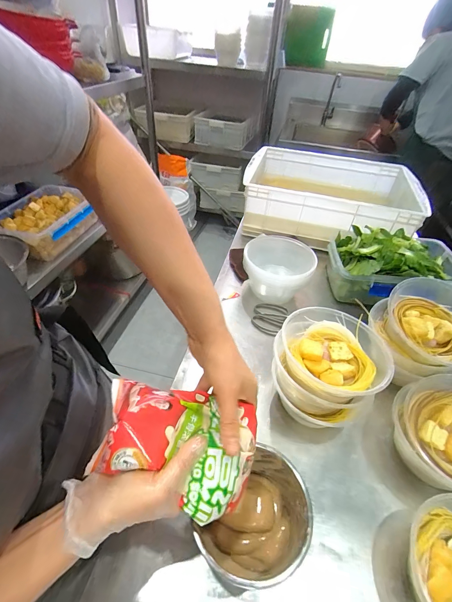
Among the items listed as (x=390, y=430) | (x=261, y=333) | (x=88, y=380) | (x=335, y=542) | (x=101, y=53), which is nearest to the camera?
(x=88, y=380)

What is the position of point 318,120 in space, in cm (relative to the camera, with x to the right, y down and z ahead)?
(72.6, -141.7, 230.1)

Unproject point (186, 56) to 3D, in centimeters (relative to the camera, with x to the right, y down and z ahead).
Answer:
(-27.0, -168.0, 201.3)

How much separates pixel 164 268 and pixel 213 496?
0.722ft

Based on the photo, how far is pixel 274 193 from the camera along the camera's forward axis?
82.3 centimetres

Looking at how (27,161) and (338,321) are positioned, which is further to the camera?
(338,321)

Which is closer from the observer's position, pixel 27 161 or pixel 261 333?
pixel 27 161

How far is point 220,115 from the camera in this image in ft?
6.925

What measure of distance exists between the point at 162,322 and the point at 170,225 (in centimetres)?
138.5

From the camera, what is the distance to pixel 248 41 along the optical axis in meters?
1.710

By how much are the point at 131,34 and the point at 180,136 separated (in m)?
0.641

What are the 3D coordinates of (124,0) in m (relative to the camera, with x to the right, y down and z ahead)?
(-0.552, -1.642, 1.601)

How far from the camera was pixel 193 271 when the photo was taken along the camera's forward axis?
29.3 cm

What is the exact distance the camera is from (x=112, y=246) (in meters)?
1.561

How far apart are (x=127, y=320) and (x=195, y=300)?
1462 millimetres

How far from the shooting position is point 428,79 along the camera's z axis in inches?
59.69

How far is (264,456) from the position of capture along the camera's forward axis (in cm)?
39.2

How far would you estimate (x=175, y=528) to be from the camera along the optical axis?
0.389 meters

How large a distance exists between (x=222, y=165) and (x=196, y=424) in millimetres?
2104

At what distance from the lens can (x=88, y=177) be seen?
0.273 meters

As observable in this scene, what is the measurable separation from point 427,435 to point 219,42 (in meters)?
2.293

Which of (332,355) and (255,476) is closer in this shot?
(255,476)

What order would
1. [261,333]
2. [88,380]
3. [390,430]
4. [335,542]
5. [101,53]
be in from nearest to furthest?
[88,380], [335,542], [390,430], [261,333], [101,53]
